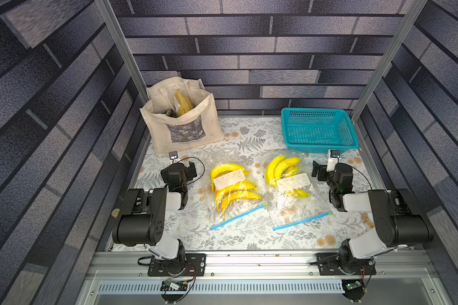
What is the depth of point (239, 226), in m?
0.847
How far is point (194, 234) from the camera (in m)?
0.826
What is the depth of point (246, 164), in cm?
102.6
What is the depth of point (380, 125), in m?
1.038
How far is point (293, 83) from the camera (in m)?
1.111
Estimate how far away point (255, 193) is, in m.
0.912
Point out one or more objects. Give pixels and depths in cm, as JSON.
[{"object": "yellow item in tote", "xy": [185, 104], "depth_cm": 95.7}, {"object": "teal plastic basket", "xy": [307, 131], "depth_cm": 117.0}, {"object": "aluminium front rail", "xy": [268, 265], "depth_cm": 77.2}, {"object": "beige canvas tote bag", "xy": [182, 115], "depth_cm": 84.6}]
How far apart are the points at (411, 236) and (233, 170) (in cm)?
62.4
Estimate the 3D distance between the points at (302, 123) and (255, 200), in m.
0.535
